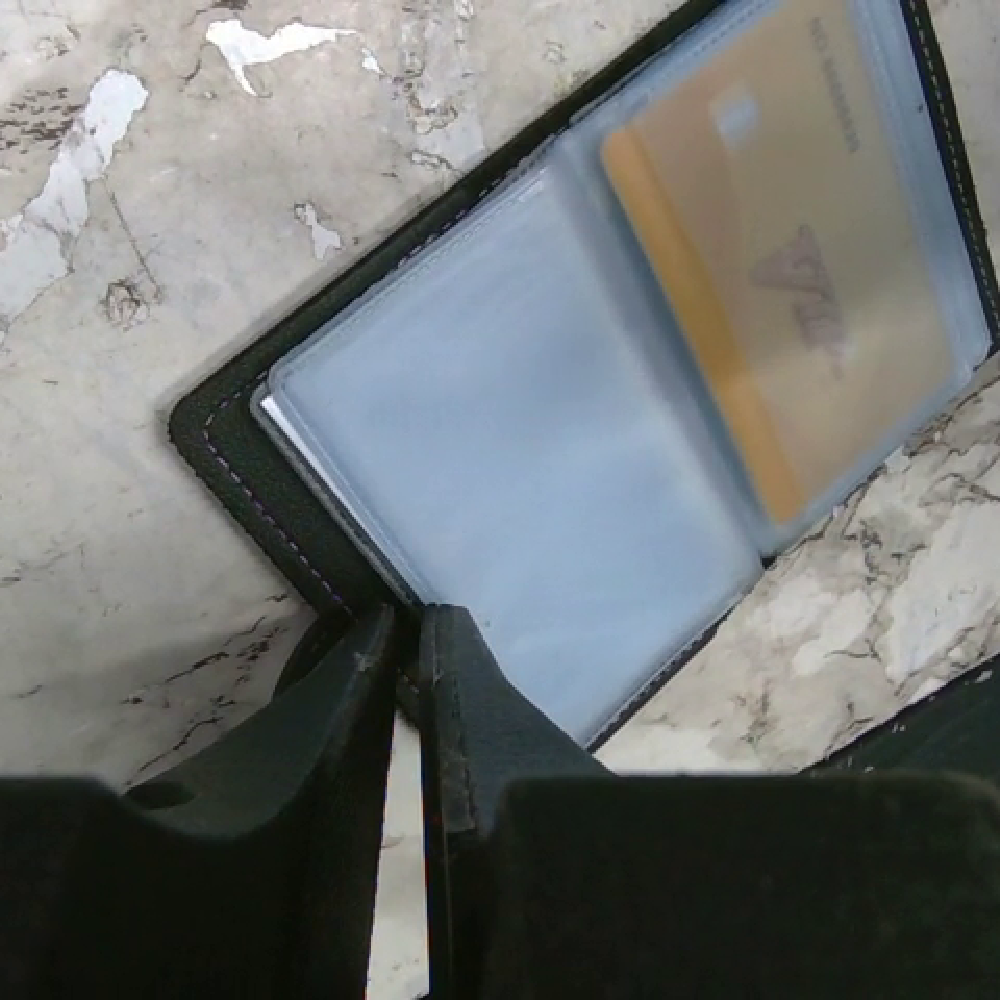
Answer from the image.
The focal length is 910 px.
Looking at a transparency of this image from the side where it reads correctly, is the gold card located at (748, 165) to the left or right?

right

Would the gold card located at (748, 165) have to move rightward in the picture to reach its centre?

no

